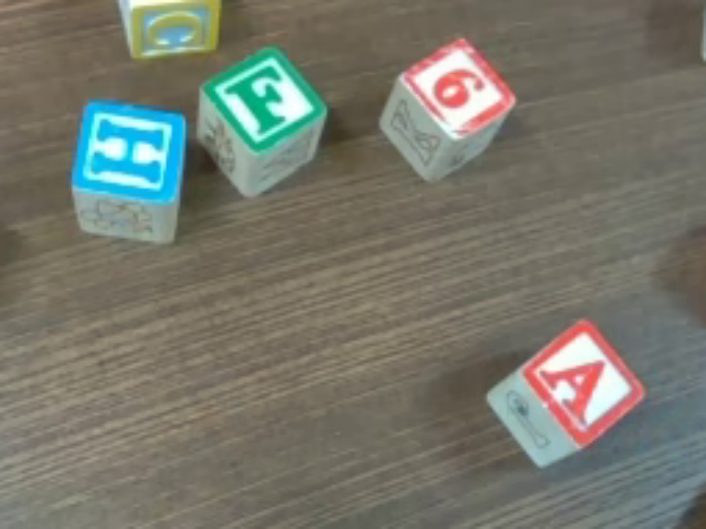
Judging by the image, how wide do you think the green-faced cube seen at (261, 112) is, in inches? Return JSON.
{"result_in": 1.5}
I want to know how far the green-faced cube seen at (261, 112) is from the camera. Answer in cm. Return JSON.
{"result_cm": 27.9}
